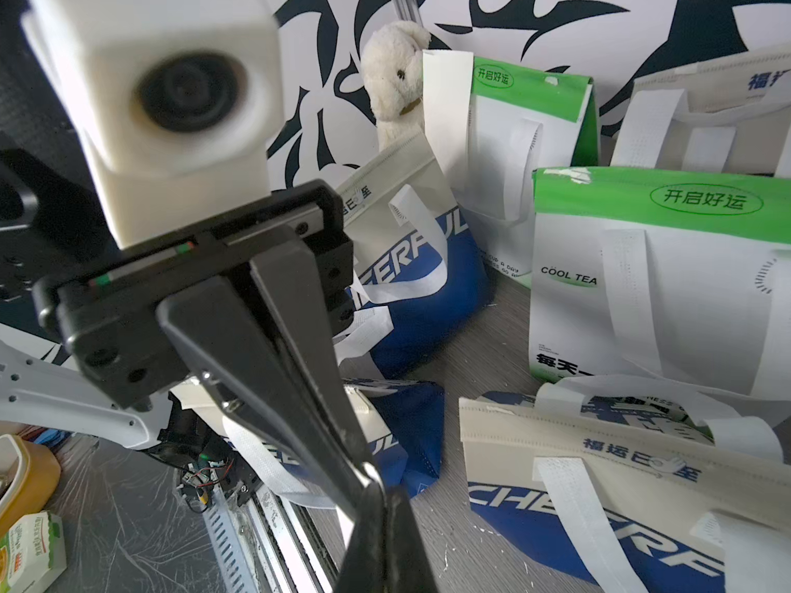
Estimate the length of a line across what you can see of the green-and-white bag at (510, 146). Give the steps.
Physical size ≈ 22.7 cm
Edge pixels: (510, 64), (510, 277)
Size in the image = 277 - 64 = 213 px
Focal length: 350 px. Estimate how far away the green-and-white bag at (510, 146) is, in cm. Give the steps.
Distance from the camera = focal length × physical size / size in the image = 350 × 22.7 / 213 = 37.3 cm
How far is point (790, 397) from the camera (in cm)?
20.8
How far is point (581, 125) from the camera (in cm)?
30.5
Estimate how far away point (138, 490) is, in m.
0.605
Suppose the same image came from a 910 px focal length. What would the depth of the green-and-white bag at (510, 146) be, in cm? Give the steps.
Distance from the camera = focal length × physical size / size in the image = 910 × 22.7 / 213 = 97.0 cm
